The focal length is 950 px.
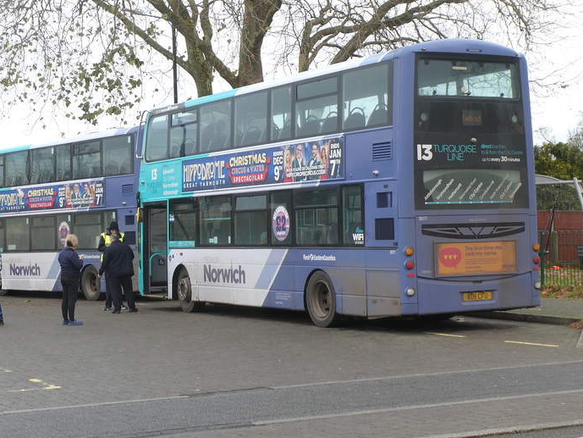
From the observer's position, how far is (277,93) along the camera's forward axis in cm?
1726

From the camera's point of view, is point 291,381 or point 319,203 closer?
point 291,381

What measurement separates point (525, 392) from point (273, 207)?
8.75 metres

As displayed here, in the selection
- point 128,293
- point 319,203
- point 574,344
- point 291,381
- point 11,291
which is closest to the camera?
point 291,381

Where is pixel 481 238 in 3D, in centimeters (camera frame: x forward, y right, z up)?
(1522, 302, -31)

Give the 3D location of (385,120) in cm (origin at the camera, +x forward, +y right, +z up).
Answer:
(1492, 147, 154)

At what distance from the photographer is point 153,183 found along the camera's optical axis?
844 inches

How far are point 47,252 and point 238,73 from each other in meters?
7.29

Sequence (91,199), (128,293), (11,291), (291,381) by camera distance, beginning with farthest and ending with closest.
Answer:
1. (11,291)
2. (91,199)
3. (128,293)
4. (291,381)

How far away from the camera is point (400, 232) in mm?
14720

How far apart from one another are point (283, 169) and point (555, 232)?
12792 mm

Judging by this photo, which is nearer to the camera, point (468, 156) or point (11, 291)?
point (468, 156)

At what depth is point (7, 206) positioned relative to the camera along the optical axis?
90.2 ft

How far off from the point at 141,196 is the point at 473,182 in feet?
30.7

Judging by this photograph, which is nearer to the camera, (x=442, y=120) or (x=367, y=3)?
(x=442, y=120)

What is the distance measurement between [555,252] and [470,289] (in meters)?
13.1

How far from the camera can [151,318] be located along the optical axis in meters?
19.4

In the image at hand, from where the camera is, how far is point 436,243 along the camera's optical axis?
14.9m

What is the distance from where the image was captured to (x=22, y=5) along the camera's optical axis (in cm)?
2396

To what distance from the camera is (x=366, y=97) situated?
1530 centimetres

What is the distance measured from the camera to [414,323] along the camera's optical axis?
683 inches

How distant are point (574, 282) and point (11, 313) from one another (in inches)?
515

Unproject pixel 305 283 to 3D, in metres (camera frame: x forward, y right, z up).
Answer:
(16.83, 0.25, -1.14)
